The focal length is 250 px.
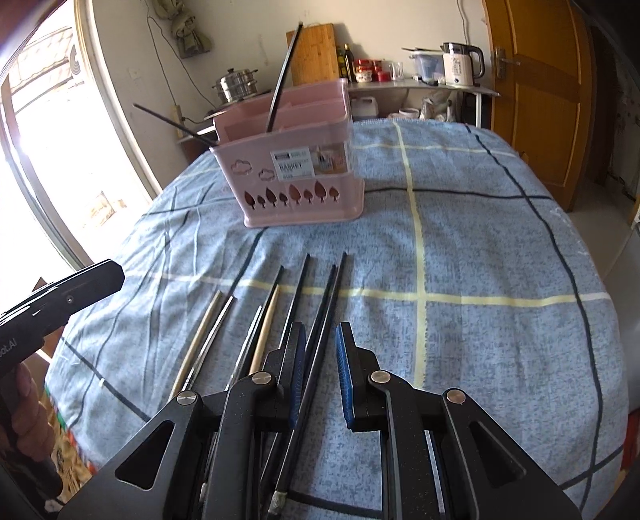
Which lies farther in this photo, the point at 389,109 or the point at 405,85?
the point at 389,109

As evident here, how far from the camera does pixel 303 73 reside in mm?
1183

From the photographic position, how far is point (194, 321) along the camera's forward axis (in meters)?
0.210

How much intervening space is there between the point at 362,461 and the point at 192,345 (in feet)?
0.541

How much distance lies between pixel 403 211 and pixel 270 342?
0.611ft

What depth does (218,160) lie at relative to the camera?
231mm

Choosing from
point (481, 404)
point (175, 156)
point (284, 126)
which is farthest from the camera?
point (175, 156)

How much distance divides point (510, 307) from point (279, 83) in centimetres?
25.5

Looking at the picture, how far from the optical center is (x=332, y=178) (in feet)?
0.755

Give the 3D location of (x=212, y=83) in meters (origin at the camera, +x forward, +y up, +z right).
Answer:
(1.298, 1.364, -0.781)

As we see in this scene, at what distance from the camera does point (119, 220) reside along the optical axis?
8.407 ft

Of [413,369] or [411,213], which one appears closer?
[413,369]

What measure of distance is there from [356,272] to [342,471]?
15.4 cm

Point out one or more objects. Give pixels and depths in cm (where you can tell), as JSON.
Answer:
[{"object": "steamer pot", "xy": [236, 84], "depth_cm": 108.1}, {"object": "black chopsticks", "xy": [320, 304], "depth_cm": 19.2}, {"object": "wooden door", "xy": [536, 80]}, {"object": "kettle", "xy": [462, 64]}, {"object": "cutting board", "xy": [312, 52]}]

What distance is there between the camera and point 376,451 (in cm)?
11.3

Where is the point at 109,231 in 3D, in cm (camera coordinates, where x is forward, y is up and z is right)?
(245.1, 51.9, -287.3)

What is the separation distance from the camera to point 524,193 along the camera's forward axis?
22.6 centimetres

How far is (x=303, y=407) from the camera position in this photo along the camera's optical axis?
5.53 inches
